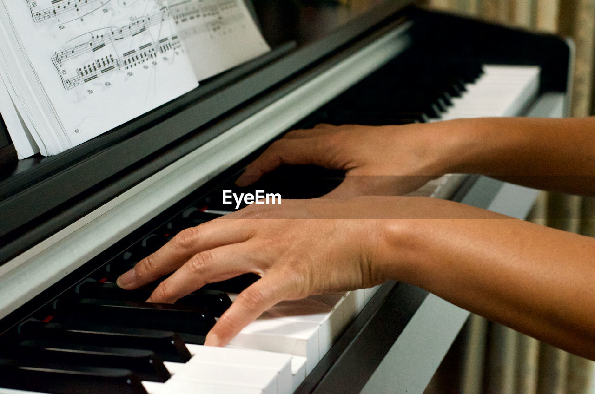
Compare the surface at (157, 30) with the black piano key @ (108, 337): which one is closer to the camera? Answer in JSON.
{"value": "black piano key @ (108, 337)"}
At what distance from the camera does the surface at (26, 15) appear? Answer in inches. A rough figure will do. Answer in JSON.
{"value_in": 18}
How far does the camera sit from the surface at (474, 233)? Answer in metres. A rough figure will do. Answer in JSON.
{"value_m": 0.46}
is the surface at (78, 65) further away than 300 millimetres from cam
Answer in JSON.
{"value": true}
